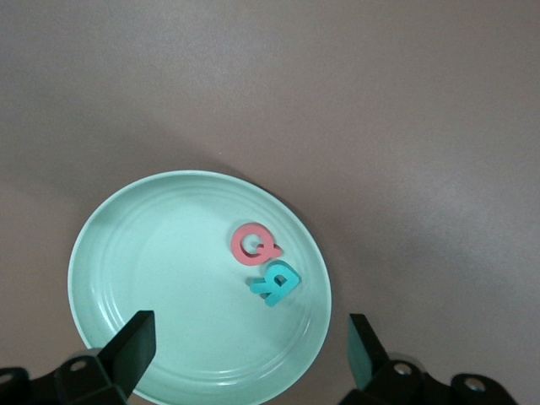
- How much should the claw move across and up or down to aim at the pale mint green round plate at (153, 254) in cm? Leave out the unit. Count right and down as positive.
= (-8.5, -1.5)
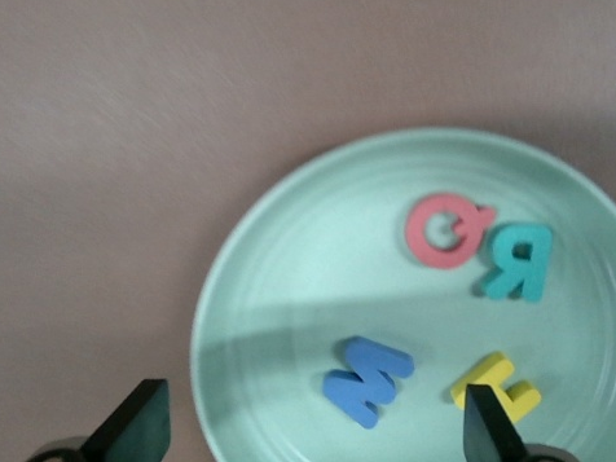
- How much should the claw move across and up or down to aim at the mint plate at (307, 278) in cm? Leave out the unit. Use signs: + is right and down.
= (-0.9, -3.0)
